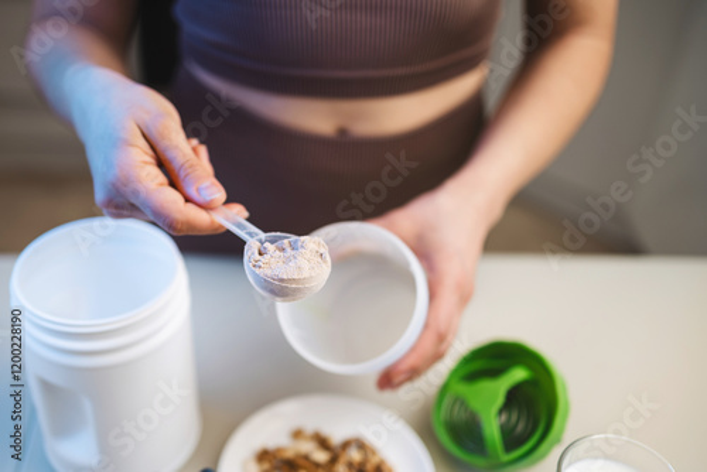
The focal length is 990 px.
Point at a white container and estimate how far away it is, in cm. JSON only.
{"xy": [359, 303], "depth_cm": 71.4}
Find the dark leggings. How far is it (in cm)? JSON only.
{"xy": [317, 164], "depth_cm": 87.0}
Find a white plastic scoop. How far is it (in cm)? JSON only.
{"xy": [253, 249], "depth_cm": 59.6}
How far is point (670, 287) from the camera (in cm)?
83.8
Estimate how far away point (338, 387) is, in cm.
75.4
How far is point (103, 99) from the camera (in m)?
0.633
